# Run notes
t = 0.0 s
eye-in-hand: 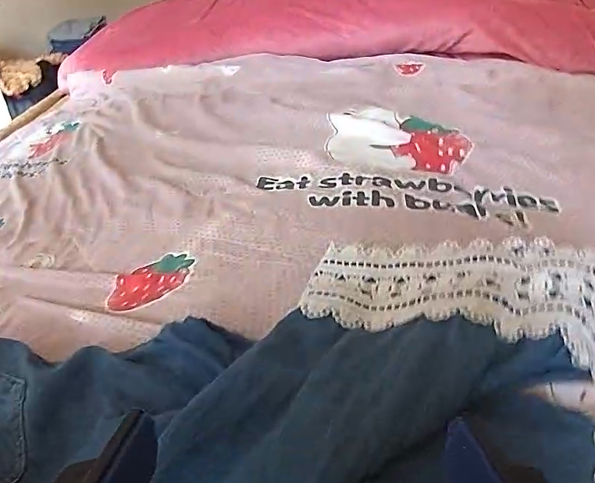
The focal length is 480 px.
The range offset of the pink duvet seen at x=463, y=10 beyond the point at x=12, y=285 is 26.4 centimeters.
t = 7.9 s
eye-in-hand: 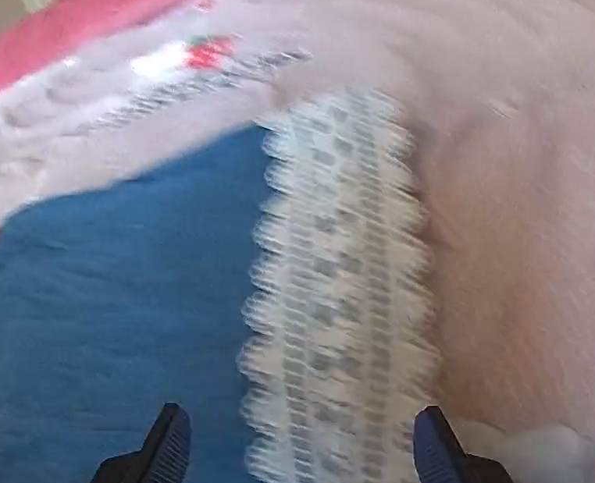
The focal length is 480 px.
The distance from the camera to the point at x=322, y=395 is 17.3 centimeters.
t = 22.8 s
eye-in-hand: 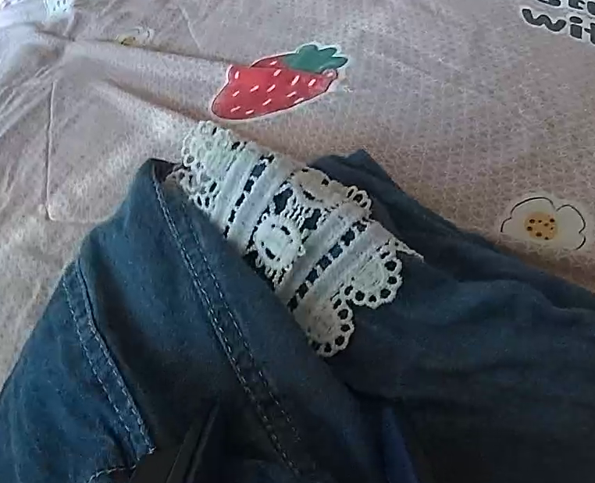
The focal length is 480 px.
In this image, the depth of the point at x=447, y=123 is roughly 20.2 centimeters.
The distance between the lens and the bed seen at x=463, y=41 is 22.8 centimeters.
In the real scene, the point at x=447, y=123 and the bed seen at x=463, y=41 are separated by 6.4 centimeters, point to point.
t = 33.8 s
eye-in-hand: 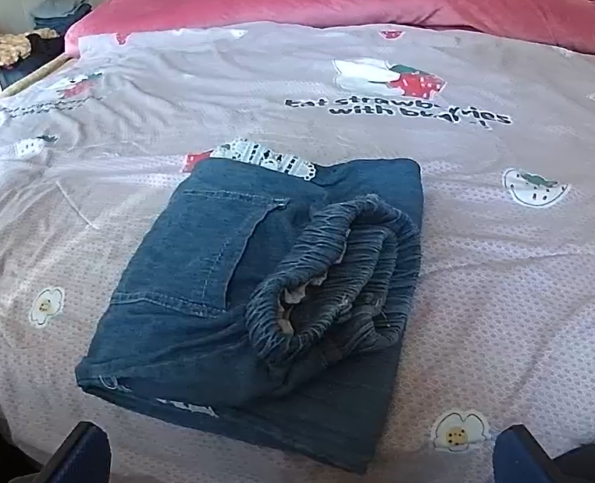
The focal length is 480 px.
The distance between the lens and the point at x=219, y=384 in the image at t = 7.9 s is 17.9 centimeters.
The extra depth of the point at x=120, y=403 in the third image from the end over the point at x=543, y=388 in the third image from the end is 3.3 centimeters.
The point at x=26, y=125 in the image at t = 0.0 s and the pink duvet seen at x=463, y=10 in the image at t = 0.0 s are 85.9 centimeters apart.
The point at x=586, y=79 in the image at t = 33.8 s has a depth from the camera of 57.0 centimeters.
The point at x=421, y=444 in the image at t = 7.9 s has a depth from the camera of 10.5 centimeters.
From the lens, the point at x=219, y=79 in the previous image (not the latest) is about 25.8 centimeters away.
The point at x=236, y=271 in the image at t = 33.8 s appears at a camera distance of 26.3 centimeters.
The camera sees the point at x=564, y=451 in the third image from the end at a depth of 15.0 centimeters.
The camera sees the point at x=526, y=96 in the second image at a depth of 23.1 centimeters.
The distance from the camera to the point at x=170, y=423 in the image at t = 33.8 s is 28.1 centimeters.
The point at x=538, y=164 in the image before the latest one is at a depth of 17.9 centimeters.
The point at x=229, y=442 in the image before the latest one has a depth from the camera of 10.3 centimeters.
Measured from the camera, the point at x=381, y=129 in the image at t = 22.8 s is 20.9 centimeters away.
